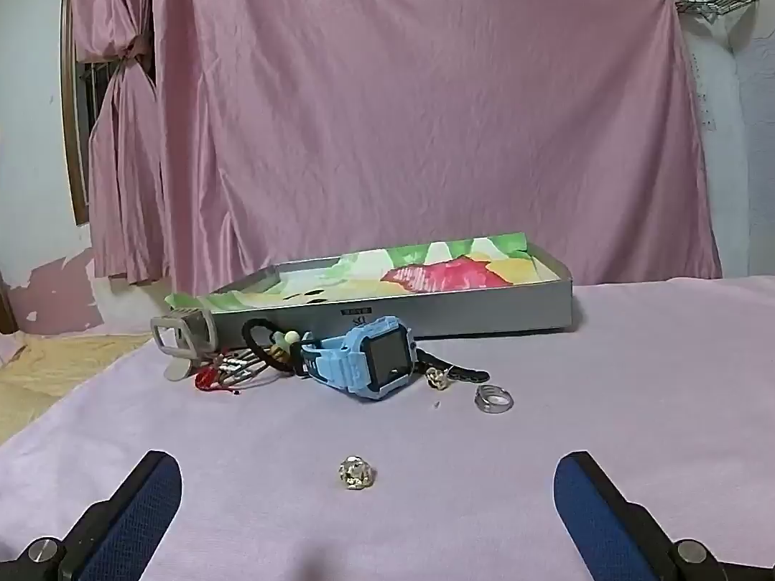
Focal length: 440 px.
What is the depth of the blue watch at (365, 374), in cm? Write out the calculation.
Real size ≈ 4.2 cm
Edges: (351, 330), (374, 399)
Size in pixels = sqrt((374 - 351)^2 + (399 - 330)^2) = 73 px
Depth = focal length * real size / size in pixels = 440 * 4.2 / 73 = 25.3 cm
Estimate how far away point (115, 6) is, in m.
1.17
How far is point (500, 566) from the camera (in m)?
0.13
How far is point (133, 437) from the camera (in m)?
0.24
